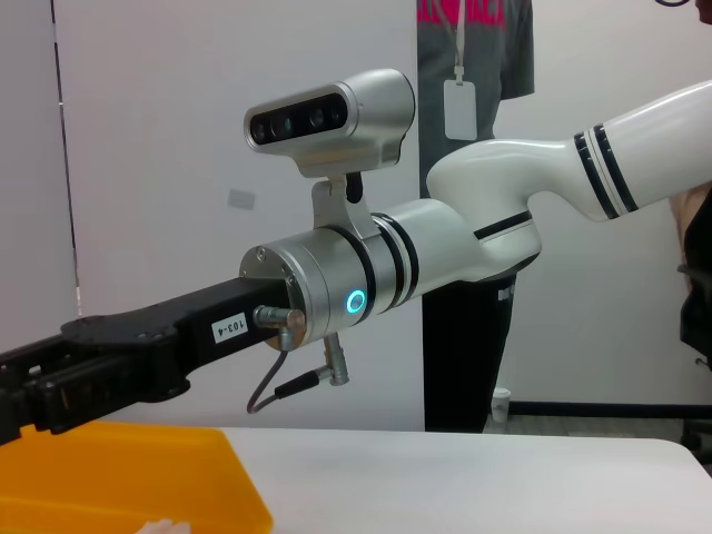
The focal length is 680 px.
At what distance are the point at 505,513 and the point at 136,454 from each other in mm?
302

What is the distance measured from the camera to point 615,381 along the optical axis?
256.7 cm

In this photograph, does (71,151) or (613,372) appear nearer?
(71,151)

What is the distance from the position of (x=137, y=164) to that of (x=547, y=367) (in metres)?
2.125

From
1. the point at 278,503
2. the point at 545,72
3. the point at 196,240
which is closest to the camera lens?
the point at 278,503

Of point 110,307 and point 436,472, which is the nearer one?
point 436,472

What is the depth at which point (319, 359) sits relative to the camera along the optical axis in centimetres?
78.6

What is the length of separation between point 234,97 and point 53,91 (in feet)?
0.653

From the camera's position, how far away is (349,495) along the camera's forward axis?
1.977 feet

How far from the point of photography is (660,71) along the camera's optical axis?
230.0 cm

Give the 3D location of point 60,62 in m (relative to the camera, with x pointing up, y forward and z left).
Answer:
(0.229, 0.756, 0.318)

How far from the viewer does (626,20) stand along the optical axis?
7.498 ft

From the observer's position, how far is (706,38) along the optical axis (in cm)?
227.4

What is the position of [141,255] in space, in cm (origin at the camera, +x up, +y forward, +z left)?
(1.7, 78.3, 23.8)

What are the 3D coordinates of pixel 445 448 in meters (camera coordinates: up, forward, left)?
(-0.182, 0.691, -0.098)

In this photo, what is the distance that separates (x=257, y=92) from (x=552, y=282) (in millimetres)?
1969

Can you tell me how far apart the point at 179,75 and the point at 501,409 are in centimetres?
222.5

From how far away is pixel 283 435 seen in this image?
29.20 inches

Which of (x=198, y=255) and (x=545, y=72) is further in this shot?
(x=545, y=72)

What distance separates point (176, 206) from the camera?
2.530 ft

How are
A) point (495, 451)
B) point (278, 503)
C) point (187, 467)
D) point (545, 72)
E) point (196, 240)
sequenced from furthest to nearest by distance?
point (545, 72) > point (196, 240) > point (495, 451) > point (278, 503) > point (187, 467)

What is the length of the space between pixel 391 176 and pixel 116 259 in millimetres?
330

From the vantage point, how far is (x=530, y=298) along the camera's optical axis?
252.5 centimetres
